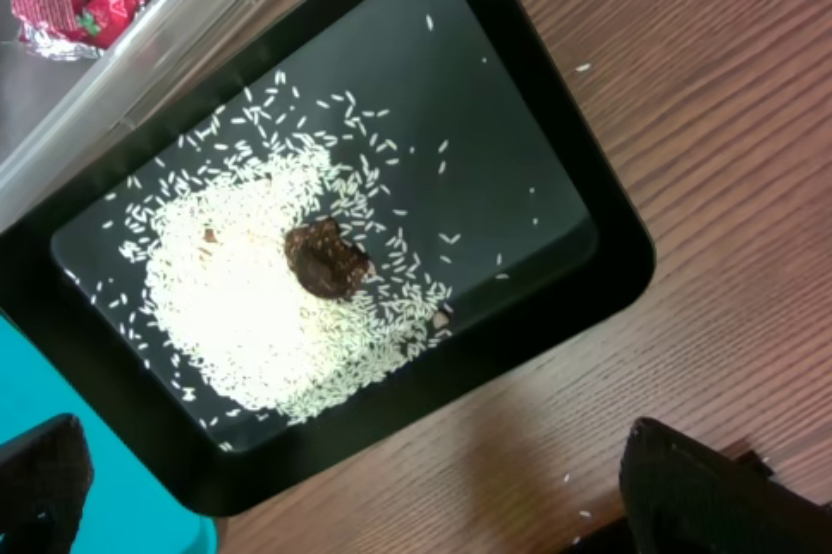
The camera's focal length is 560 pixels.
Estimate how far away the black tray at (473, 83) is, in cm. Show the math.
Real size: about 27.5 cm
Edge pixels: (61, 370), (566, 89)
Size in pixels = sqrt((566 - 61)^2 + (370 - 89)^2) = 578 px
Depth = focal length * real size / size in pixels = 560 * 27.5 / 578 = 26.6 cm
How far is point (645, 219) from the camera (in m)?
0.278
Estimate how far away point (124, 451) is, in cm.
33.7
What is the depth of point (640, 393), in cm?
31.0
